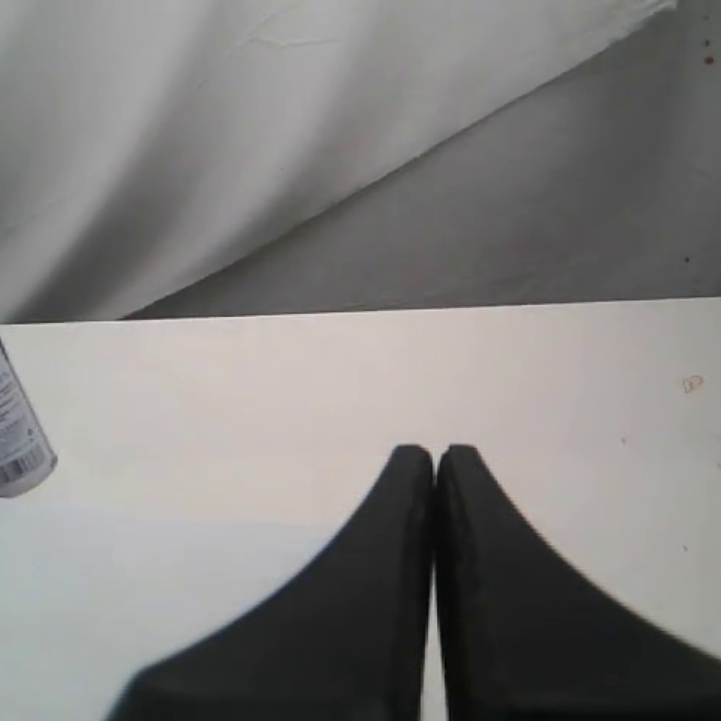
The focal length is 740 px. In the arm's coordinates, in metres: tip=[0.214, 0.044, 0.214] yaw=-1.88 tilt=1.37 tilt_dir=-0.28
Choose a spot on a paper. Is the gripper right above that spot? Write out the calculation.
Paper: pixel (69, 597)
Where the gripper would land: below the image
Offset right in the image ~ -0.244 m
Offset up in the image ~ 0.206 m
Image right, in the arm's axes = (cos(yaw), sin(yaw)) = (cos(-1.88), sin(-1.88)) = (-0.304, -0.953)
Image up, in the arm's axes = (-sin(yaw), cos(yaw)) = (0.953, -0.304)
Move = offset right * image right + offset up * image up = -0.244 * (-0.304, -0.953) + 0.206 * (0.953, -0.304) = (0.270, 0.170) m
New position = tip + move = (0.214, 0.044) + (0.270, 0.170) = (0.484, 0.214) m
Distance to move = sqrt(0.270**2 + 0.170**2) = 0.319 m
Lined up (within 0.02 m)? 0.319 >= 0.02, so no
